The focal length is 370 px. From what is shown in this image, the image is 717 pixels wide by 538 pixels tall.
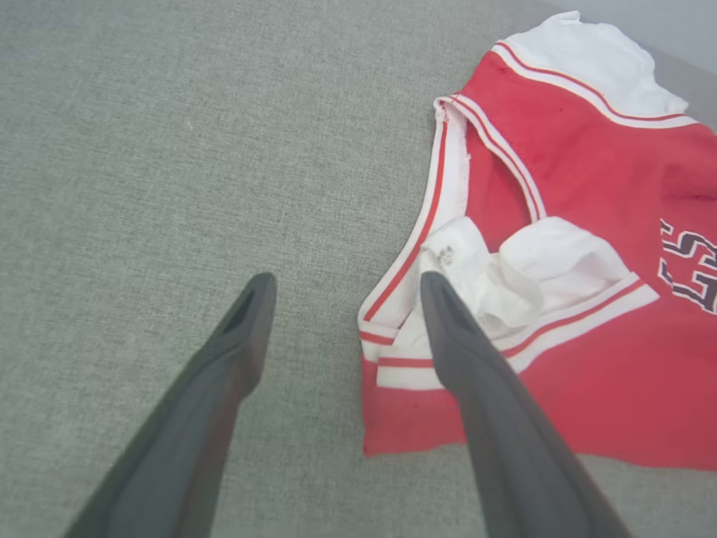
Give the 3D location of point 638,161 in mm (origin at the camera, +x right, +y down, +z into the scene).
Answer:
(182, -70, 231)

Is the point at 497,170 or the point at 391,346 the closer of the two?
the point at 391,346

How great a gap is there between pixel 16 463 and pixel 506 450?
0.585ft

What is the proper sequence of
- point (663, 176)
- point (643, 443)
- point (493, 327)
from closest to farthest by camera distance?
point (493, 327)
point (643, 443)
point (663, 176)

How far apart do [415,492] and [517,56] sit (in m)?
0.285

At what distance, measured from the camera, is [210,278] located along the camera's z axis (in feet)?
0.559

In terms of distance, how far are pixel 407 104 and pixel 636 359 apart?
7.70 inches

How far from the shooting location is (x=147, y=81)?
203mm

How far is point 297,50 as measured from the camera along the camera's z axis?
231mm

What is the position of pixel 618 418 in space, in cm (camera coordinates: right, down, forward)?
(13.2, 7.6, 18.5)

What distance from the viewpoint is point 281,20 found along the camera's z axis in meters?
0.240

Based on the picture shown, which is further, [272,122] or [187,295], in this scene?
[272,122]

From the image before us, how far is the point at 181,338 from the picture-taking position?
16.0cm

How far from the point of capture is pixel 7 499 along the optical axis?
134 mm

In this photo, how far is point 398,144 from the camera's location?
21.8cm

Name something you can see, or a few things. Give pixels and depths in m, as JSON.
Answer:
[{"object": "garment", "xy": [632, 373], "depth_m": 0.190}]

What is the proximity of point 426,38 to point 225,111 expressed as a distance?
159mm

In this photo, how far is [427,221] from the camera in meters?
0.200
